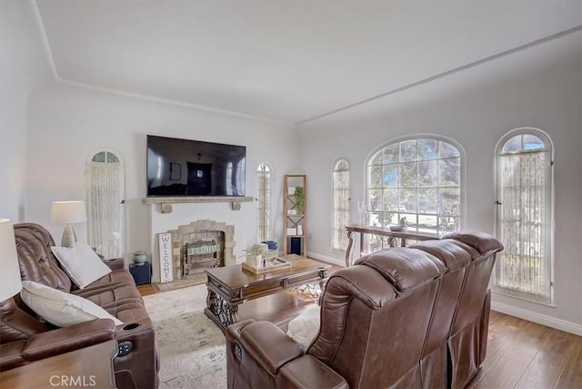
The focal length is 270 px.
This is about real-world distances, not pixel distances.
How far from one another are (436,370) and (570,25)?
300cm

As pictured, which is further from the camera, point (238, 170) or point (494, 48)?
point (238, 170)

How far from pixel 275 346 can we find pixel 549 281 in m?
3.39

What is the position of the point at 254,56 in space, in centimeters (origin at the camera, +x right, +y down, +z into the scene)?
(-40, -150, 297)

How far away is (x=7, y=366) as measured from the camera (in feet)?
4.26

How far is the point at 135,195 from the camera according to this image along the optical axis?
4336 millimetres

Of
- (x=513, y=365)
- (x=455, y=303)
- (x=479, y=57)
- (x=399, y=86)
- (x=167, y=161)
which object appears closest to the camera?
(x=455, y=303)

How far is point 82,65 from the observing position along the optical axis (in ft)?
10.7

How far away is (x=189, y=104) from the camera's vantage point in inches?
186

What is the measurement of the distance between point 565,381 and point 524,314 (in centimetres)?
122

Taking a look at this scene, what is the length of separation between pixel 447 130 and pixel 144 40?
3895 millimetres

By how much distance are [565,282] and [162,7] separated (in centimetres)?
472

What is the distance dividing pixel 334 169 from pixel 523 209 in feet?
9.99

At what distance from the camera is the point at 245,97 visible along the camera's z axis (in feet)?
14.1

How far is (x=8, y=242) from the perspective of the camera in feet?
3.42

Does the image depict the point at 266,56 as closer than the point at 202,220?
Yes

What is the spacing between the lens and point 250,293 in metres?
2.74

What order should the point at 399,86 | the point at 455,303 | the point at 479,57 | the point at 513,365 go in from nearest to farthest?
the point at 455,303 < the point at 513,365 < the point at 479,57 < the point at 399,86

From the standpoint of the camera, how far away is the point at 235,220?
5.14 meters

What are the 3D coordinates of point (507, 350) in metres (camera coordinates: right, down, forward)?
(2.01, 1.44, 2.54)

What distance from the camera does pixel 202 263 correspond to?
4859 millimetres

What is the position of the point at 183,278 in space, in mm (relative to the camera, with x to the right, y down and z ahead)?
(-1767, 1372, 4500)

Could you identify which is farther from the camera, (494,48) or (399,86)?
(399,86)
